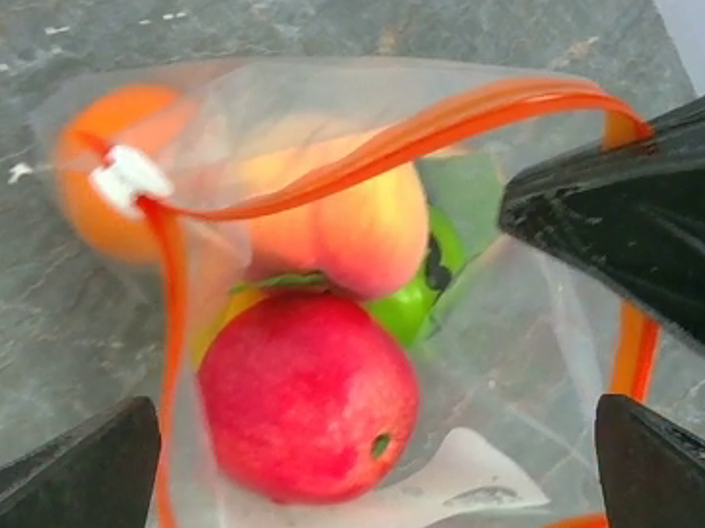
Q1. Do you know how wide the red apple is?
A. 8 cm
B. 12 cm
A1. A.

